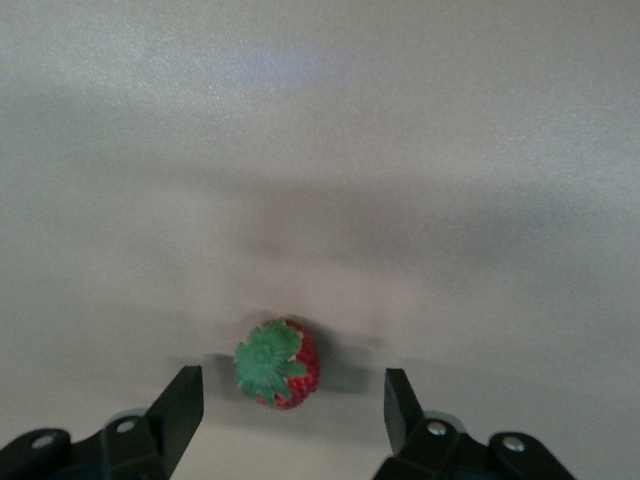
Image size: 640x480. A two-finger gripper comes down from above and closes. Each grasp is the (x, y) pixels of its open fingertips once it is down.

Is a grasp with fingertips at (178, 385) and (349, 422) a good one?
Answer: No

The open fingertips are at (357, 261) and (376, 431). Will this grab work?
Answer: No

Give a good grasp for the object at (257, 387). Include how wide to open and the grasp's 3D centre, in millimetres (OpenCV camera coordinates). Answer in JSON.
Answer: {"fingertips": [[212, 341], [346, 369]], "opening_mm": 55, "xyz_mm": [-17, 46, 155]}

